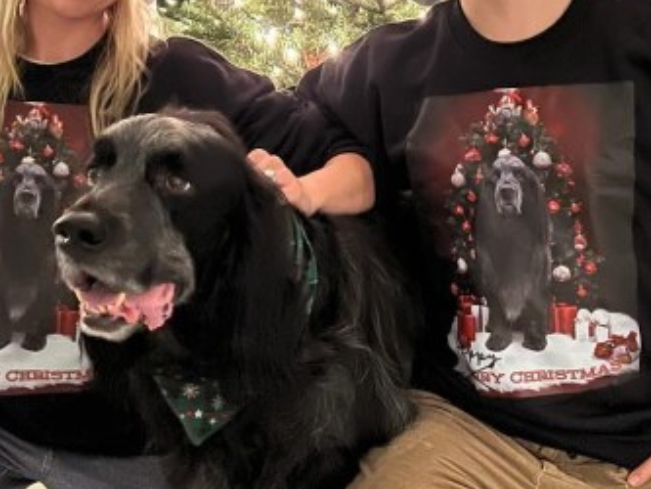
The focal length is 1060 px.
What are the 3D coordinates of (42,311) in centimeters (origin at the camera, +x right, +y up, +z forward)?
(-40, -10, 154)

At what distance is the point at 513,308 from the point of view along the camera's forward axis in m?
1.41

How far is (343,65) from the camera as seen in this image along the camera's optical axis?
1.60 m

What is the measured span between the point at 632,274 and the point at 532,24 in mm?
355

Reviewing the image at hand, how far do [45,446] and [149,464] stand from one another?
15 centimetres

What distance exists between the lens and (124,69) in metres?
1.53

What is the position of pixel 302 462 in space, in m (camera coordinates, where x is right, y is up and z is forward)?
(-0.03, -0.28, 1.38)

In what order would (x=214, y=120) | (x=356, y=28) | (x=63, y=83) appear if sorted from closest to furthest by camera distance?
(x=214, y=120) < (x=63, y=83) < (x=356, y=28)

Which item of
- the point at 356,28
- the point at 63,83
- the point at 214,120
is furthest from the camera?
the point at 356,28

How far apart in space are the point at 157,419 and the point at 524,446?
1.61ft

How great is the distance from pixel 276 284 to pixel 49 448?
1.79 feet

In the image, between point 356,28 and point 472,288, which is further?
point 356,28

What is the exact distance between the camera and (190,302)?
1.23 m

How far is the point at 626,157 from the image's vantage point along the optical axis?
136 centimetres

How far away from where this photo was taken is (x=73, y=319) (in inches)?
60.7

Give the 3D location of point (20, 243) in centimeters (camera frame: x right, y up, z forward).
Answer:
(-43, 0, 153)

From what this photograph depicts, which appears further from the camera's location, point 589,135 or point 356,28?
point 356,28

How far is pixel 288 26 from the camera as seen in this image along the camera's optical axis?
9.20 ft

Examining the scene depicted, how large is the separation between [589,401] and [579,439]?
0.17 feet

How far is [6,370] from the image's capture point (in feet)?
5.08

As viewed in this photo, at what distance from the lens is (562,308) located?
1384mm

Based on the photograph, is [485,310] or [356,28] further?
[356,28]

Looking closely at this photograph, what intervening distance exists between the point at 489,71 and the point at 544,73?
74mm
